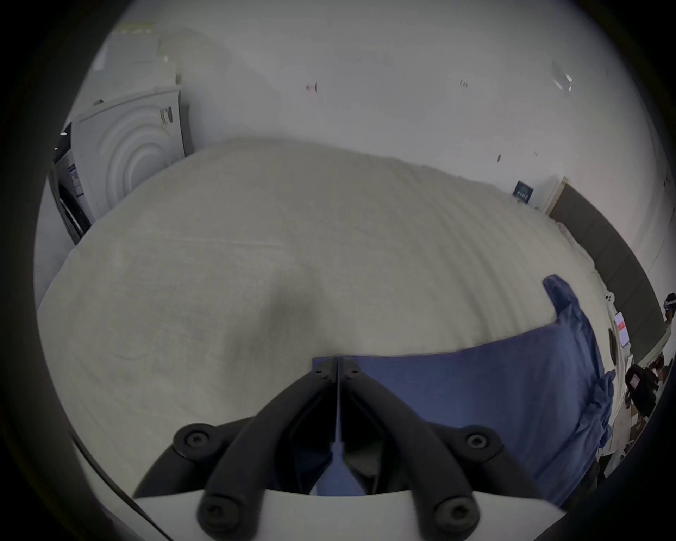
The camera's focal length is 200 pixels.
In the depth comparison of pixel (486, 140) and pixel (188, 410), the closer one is pixel (188, 410).
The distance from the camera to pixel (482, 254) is 12 in.
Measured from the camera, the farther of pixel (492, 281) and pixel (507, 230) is pixel (507, 230).
